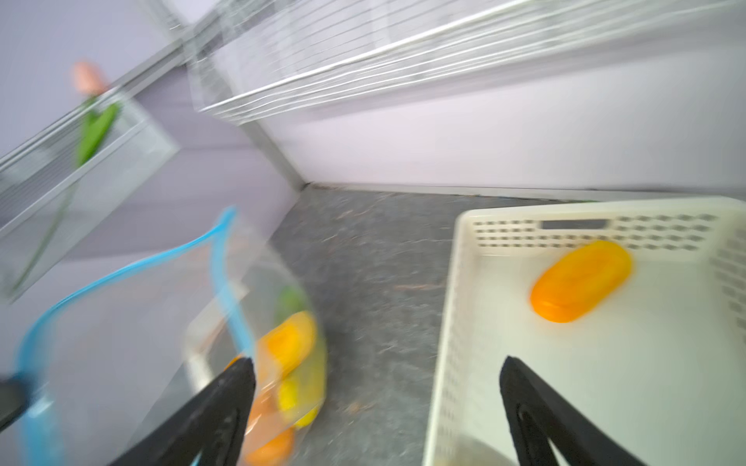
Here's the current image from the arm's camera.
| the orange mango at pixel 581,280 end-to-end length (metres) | 0.115 |
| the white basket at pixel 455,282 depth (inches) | 12.3 |
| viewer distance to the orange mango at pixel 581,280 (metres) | 0.277 |
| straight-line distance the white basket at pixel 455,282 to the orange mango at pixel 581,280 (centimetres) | 12.8 |
